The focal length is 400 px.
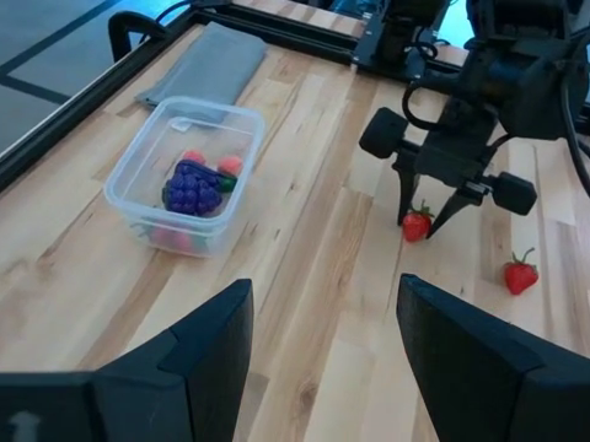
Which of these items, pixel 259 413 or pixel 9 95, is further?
pixel 9 95

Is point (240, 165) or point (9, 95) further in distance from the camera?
point (9, 95)

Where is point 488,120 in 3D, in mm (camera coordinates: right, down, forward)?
(187, -97, 388)

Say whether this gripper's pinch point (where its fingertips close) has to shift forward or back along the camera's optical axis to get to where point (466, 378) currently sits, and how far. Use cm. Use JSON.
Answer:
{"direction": "back", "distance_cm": 3.7}

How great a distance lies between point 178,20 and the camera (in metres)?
0.70

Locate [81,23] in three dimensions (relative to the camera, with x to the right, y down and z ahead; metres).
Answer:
(-1.289, -1.192, 2.366)

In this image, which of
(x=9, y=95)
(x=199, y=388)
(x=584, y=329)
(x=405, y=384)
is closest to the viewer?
(x=199, y=388)

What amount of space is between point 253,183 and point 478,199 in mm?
260

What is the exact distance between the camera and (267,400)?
344 mm

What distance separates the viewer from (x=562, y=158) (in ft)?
2.03

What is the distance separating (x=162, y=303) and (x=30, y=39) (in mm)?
2518

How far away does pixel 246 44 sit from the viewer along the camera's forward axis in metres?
0.67

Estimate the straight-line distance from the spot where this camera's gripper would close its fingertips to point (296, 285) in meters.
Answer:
0.31

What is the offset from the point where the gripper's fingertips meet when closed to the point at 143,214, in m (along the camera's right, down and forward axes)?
(-0.143, -0.026, 0.241)

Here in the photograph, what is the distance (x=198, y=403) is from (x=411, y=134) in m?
0.60

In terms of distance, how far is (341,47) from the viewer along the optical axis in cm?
73.6

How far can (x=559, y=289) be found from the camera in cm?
46.1

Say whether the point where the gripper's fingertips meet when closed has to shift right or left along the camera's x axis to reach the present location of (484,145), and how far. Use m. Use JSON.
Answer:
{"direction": "right", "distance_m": 0.172}

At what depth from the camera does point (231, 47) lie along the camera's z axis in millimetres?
659

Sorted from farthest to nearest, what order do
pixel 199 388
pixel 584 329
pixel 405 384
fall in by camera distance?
pixel 584 329, pixel 405 384, pixel 199 388

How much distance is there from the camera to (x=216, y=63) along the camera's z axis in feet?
2.06

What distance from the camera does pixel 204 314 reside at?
0.08 meters

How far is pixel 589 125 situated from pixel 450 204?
0.42 m

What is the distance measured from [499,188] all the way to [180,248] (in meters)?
0.33

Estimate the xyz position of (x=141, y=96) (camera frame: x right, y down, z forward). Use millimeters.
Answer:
(-221, -180, 568)

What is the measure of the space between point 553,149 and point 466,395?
0.69m
